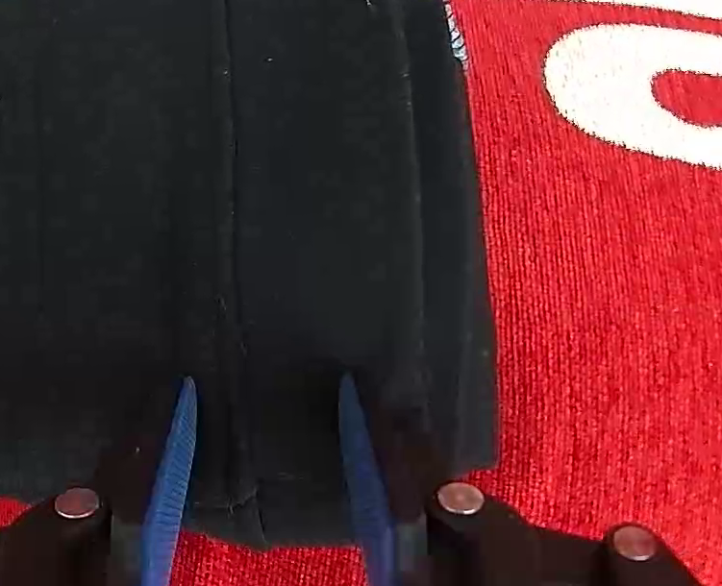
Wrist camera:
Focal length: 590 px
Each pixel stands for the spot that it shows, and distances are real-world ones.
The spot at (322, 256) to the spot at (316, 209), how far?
About 10mm.
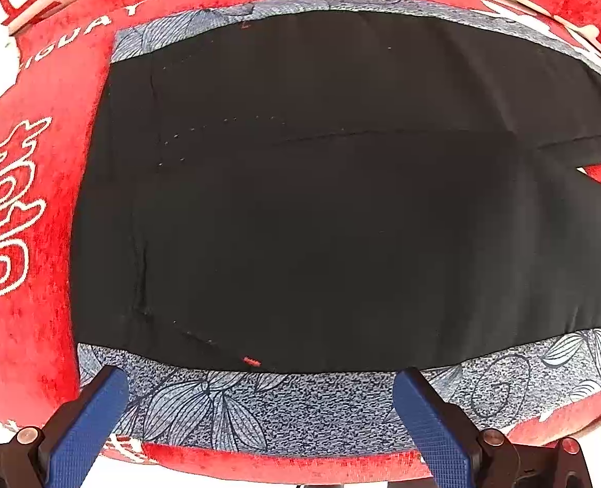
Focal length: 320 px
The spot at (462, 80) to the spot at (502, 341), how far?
About 185mm.
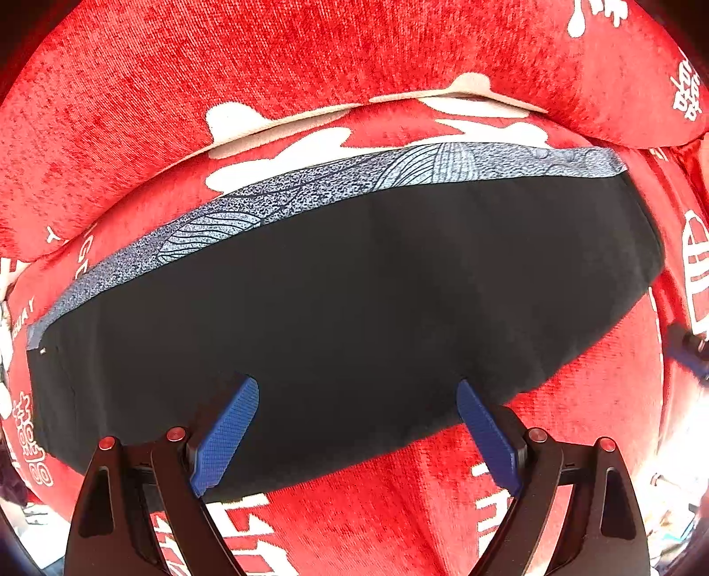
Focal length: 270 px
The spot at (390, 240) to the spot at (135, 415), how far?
About 229mm.
